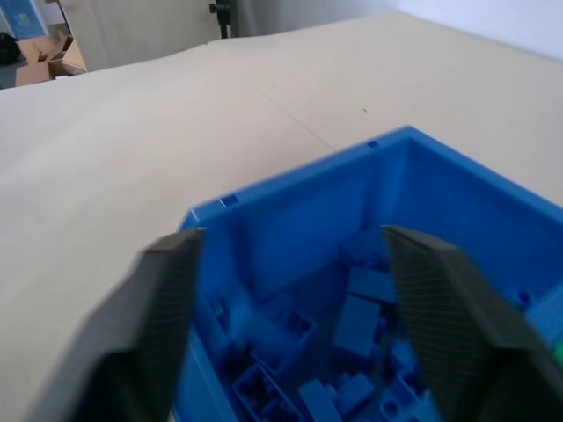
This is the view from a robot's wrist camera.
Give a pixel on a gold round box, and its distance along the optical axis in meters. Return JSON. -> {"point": null, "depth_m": null}
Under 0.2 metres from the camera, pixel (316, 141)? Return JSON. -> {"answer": false}
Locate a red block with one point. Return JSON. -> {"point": null}
